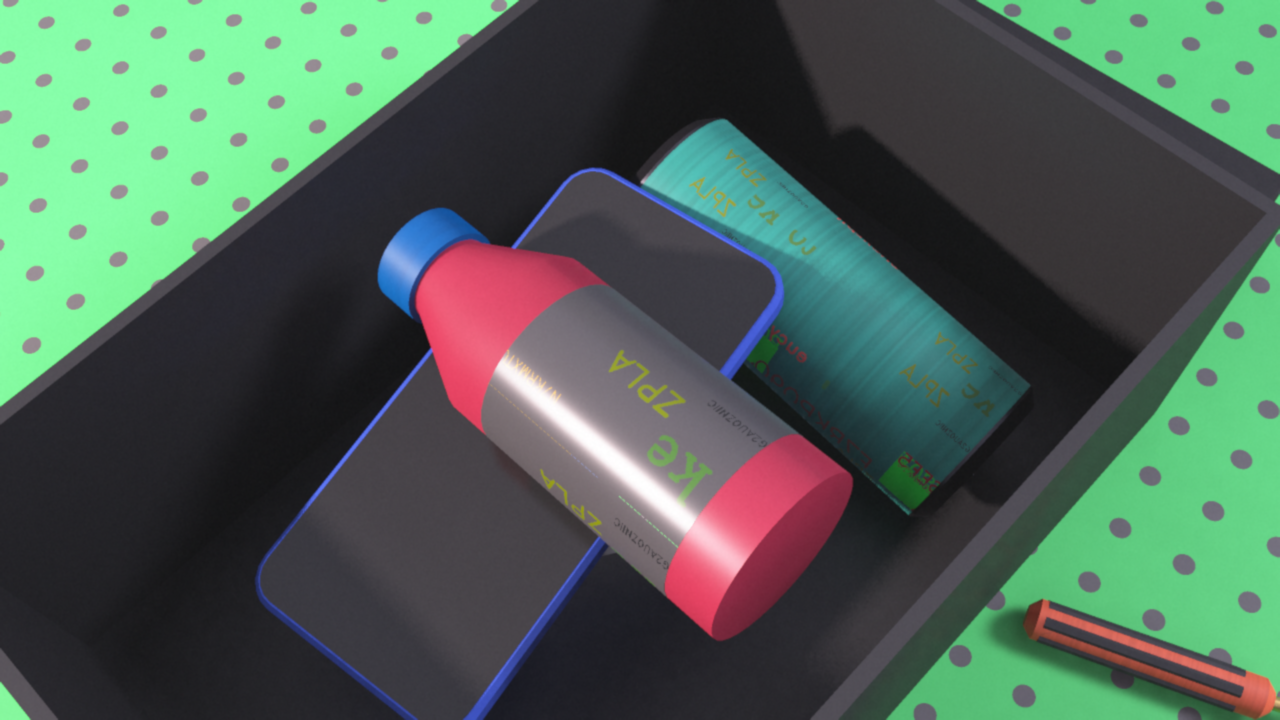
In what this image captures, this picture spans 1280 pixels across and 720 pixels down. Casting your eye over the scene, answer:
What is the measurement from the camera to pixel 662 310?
0.38 metres

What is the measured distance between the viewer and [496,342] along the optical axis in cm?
33.2

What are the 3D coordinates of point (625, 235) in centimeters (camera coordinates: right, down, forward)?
(-0.4, -3.7, 39.5)

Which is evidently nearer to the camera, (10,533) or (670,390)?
(670,390)

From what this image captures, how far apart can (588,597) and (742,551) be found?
0.14 m

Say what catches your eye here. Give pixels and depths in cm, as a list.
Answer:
- screwdriver [1150,659]: 39.9 cm
- phone [454,516]: 36.9 cm

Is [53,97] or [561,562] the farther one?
[53,97]

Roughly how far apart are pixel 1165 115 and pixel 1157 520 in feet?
0.45

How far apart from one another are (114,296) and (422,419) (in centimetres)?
17.4

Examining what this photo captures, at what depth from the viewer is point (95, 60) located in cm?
54.4

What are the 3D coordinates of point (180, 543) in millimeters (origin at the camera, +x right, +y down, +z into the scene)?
(-146, 58, 428)

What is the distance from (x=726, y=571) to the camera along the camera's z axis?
301 mm

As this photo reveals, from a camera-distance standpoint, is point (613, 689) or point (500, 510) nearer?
point (500, 510)

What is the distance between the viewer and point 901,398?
385 millimetres

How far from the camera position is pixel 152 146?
1.712ft

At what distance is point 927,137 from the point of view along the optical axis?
0.43m

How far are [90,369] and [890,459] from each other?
0.22 metres

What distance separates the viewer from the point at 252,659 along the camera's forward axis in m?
0.42
